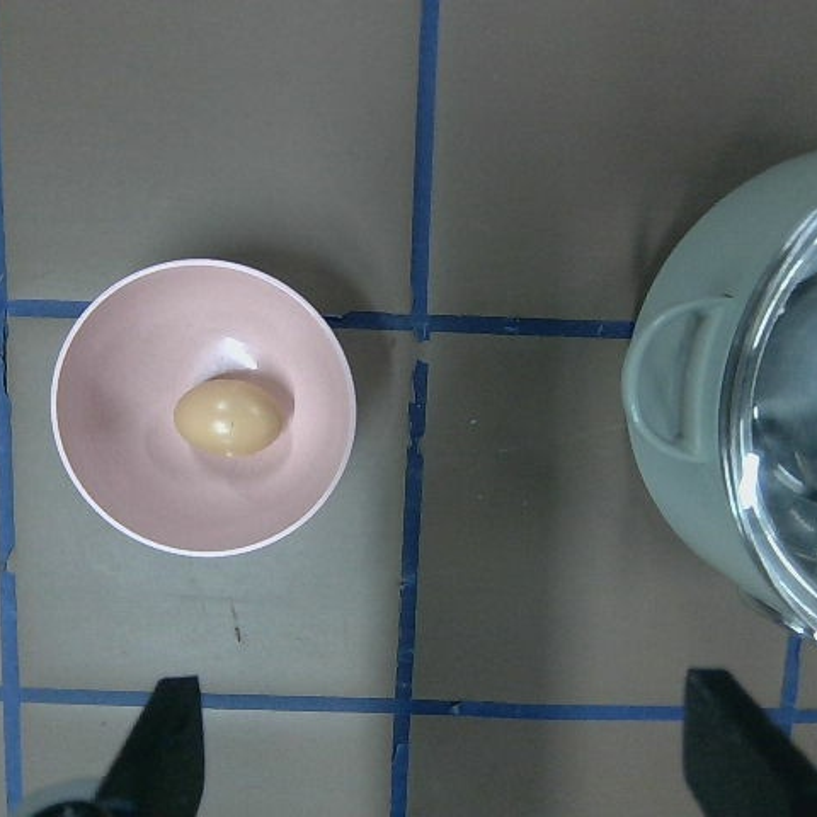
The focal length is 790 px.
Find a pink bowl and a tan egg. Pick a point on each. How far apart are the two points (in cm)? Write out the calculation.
Pink bowl: at (123, 451), depth ≈ 43.1 cm
Tan egg: at (234, 417), depth ≈ 41.6 cm
Gap across the image ≈ 6.6 cm
Depth gap = 43.1 - 41.6 = 1.5 cm
Distance = √(gap across the image² + depth gap²) = √(6.6² + 1.5²) = 6.8 cm
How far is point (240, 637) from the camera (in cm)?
48.0
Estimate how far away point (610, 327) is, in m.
0.452
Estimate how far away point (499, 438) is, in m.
0.462
